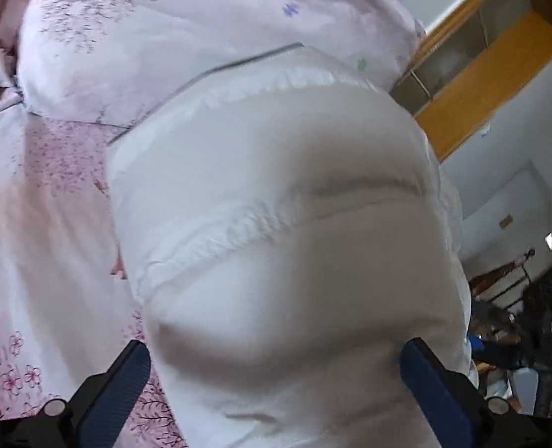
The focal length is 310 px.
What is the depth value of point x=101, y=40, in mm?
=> 208 millimetres
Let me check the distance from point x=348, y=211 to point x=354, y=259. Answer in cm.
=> 2.0 centimetres
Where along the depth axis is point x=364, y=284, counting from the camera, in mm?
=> 110 millimetres
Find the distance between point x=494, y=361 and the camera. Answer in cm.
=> 25.7 centimetres
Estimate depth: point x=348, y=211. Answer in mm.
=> 121 millimetres
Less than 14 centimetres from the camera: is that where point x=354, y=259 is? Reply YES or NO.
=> YES
